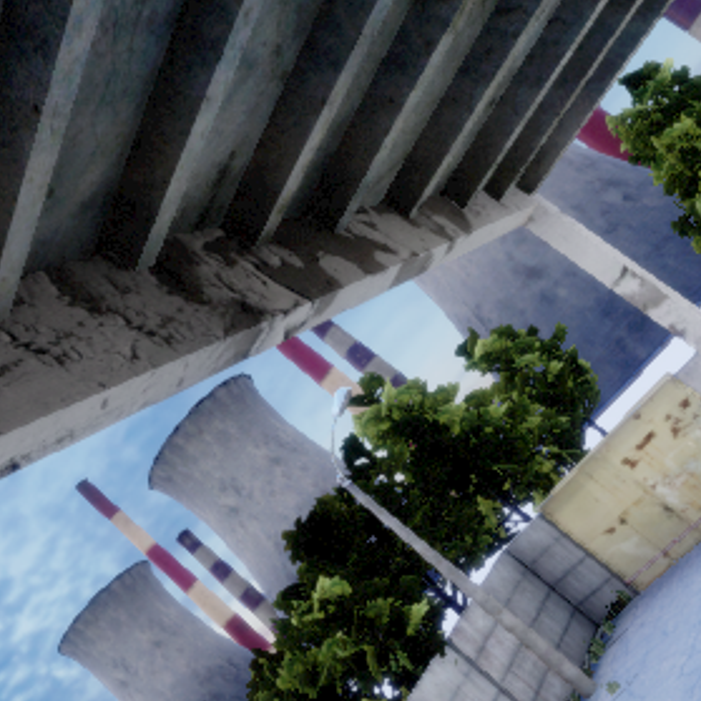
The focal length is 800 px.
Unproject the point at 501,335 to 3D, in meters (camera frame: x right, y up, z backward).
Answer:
(7.23, 0.43, -41.08)

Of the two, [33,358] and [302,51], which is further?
[302,51]

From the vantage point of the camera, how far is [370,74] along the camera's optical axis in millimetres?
5694

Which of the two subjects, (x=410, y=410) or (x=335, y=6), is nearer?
(x=335, y=6)

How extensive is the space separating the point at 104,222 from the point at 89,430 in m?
1.32

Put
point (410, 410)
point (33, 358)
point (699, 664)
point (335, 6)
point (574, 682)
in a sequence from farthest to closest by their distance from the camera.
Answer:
point (410, 410)
point (574, 682)
point (699, 664)
point (335, 6)
point (33, 358)

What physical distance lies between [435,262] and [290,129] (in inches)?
108

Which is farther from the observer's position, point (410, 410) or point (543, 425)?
point (543, 425)

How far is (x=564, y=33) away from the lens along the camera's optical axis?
24.9 ft

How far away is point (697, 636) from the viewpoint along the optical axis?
18292mm

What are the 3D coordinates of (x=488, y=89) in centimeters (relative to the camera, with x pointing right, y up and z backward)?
(103, 197, -673)

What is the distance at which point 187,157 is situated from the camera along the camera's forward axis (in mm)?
4094

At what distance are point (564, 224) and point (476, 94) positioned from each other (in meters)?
3.58

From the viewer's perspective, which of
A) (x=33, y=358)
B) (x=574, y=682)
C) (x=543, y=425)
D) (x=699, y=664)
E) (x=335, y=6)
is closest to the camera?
(x=33, y=358)

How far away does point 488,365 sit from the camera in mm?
41939

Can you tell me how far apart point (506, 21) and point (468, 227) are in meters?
1.91

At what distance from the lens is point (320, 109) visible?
16.0 feet

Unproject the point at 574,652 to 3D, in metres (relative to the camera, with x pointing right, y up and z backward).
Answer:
(6.63, -9.15, -23.86)

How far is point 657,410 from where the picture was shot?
23.2m

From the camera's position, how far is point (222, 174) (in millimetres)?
5017

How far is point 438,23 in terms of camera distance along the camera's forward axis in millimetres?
5490

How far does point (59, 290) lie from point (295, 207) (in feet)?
8.30

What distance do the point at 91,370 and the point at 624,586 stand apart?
80.0 ft
